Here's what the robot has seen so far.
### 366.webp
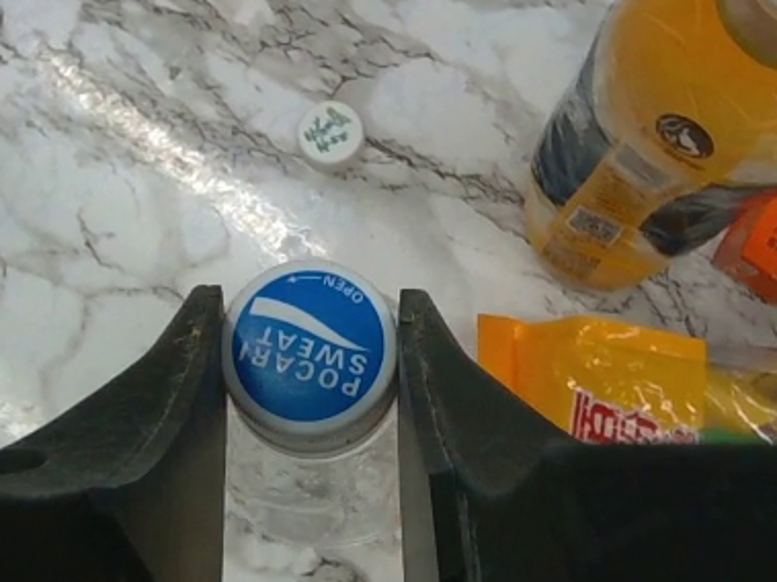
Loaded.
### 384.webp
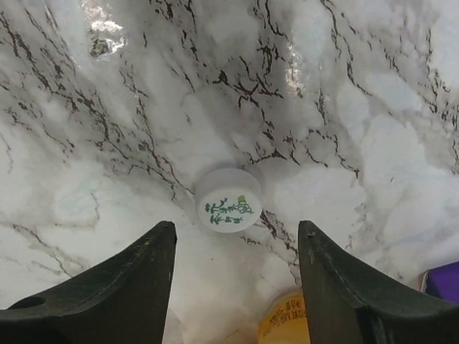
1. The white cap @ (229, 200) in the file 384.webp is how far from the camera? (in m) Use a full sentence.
From where the picture was taken, the white cap @ (229, 200) in the file 384.webp is about 0.163 m away.
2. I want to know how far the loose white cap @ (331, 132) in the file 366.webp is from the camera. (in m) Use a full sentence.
The camera is separated from the loose white cap @ (331, 132) in the file 366.webp by 0.350 m.
